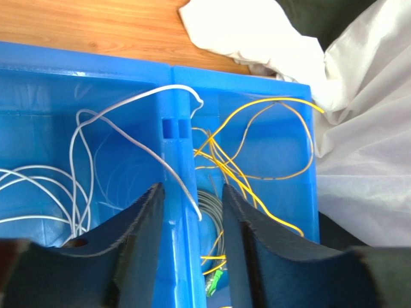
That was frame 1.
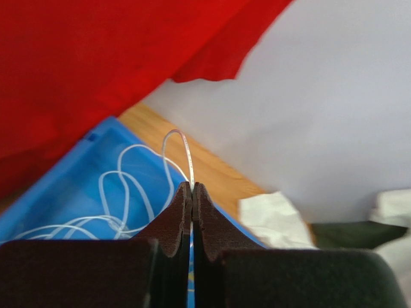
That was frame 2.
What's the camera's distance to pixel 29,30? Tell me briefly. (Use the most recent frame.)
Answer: Pixel 29,30 has a depth from the camera of 13 cm.
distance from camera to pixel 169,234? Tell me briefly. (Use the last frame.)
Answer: Pixel 169,234 has a depth from the camera of 8 cm.
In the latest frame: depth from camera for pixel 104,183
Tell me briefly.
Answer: The range from the camera to pixel 104,183 is 38 cm.
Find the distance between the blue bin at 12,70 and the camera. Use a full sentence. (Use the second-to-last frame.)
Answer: The blue bin at 12,70 is at a depth of 11 cm.
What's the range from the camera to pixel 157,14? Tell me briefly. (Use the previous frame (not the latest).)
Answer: Pixel 157,14 lies at roughly 28 cm from the camera.
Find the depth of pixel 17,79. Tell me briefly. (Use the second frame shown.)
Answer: The distance from the camera to pixel 17,79 is 16 cm.
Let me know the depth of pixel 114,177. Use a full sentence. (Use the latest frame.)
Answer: From where the picture was taken, pixel 114,177 is about 38 cm away.
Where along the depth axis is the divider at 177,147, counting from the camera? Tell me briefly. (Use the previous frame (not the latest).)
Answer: The depth at the divider at 177,147 is 16 cm.
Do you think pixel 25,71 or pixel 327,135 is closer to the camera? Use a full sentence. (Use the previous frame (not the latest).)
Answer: Measured from the camera, the closer of pixel 25,71 and pixel 327,135 is pixel 25,71.
